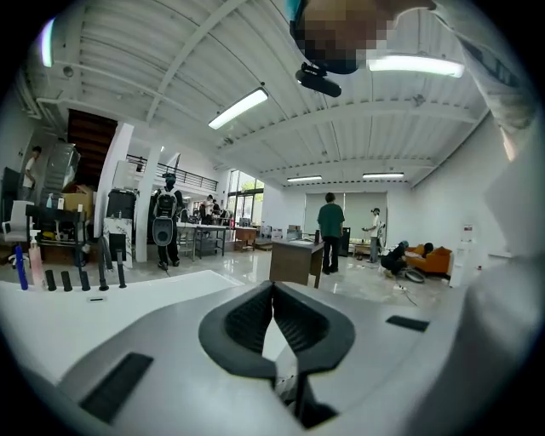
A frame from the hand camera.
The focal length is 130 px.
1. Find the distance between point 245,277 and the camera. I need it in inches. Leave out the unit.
85.2
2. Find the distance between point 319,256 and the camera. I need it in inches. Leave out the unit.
73.5
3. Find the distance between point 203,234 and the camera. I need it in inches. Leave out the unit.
115.4
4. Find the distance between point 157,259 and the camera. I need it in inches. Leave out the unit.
82.2
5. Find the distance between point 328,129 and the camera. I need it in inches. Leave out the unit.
85.5
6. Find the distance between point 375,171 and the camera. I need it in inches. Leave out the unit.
131.3
